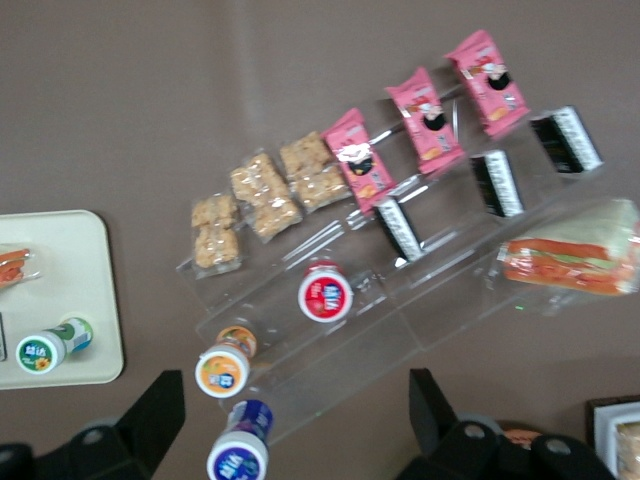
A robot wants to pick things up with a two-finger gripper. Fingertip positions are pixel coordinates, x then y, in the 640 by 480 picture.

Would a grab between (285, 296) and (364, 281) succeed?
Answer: Yes

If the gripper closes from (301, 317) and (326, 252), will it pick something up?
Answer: Yes

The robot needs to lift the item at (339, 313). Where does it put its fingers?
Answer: [[291, 289], [358, 290]]

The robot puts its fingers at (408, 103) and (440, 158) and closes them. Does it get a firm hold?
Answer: No

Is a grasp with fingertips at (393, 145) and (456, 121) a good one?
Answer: Yes

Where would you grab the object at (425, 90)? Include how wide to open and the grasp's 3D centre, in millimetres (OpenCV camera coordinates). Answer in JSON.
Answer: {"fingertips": [[393, 141], [450, 112]], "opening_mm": 85, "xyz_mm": [130, -152, 514]}

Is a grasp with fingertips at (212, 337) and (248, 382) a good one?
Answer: Yes

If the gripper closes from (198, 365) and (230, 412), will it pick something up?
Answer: No

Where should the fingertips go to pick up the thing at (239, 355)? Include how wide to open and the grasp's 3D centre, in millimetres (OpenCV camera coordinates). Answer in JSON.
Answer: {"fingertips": [[199, 345], [257, 378]], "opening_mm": 77, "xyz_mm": [-110, 140, 442]}

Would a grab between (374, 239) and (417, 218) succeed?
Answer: Yes

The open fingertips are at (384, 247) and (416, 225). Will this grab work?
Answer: Yes

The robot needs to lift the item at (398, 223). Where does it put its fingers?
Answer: [[376, 238], [414, 217]]

